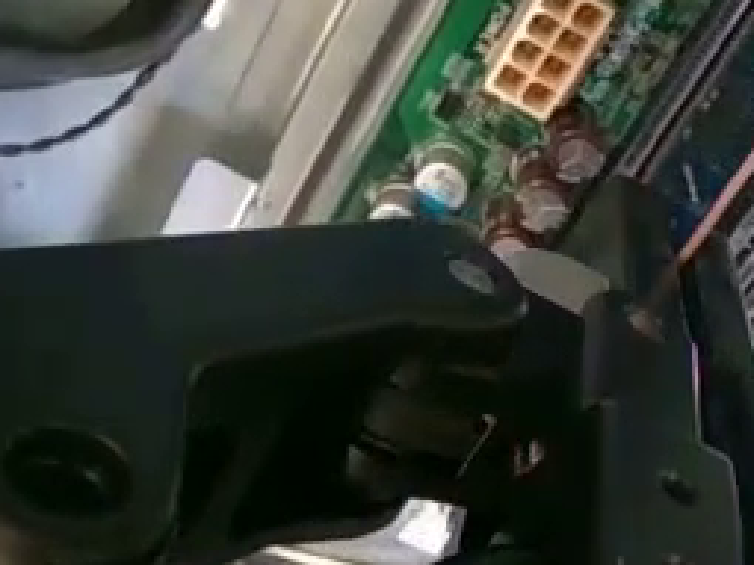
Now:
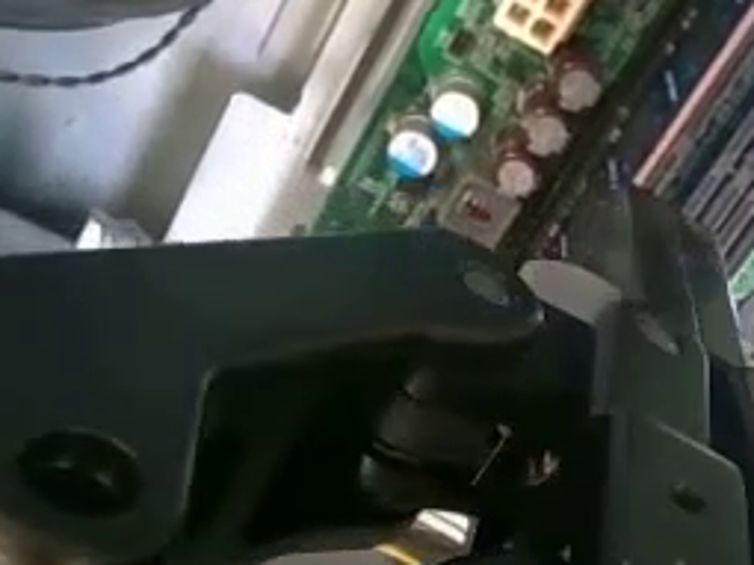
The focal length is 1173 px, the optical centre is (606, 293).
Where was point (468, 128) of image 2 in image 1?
[456, 201]
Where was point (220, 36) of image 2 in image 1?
[182, 94]
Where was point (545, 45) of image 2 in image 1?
[541, 111]
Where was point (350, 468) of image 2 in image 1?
on the gripper
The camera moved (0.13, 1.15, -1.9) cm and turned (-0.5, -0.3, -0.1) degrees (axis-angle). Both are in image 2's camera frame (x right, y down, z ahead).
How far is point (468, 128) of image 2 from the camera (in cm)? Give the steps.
Match in image 1: (456, 201)
Lens distortion: small
With the camera's turn undone = (456, 201) rotated by (0.5, 0.3, 0.1) degrees = (462, 191)
Disparity in y = 191 - 128 = 63 px
Pixels from centre = 191 - 293 = -102 px
Depth = (focal length * move down - pixels from centre * move ahead) / disparity = (1173 * 1.15 - (-102) * (-1.9)) / 63 = (1348.95 - 193.8) / 63 = 1155.15 / 63 = 18.3 cm
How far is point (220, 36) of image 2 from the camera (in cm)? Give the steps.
Match in image 1: (182, 94)
Lens distortion: small
With the camera's turn undone = (182, 94) rotated by (0.5, 0.3, 0.1) degrees = (189, 83)
Disparity in y = 83 - 36 = 47 px
Pixels from centre = 83 - 293 = -210 px
Depth = (focal length * move down - pixels from centre * move ahead) / disparity = (1173 * 1.15 - (-210) * (-1.9)) / 47 = (1348.95 - 399) / 47 = 949.95 / 47 = 20.2 cm
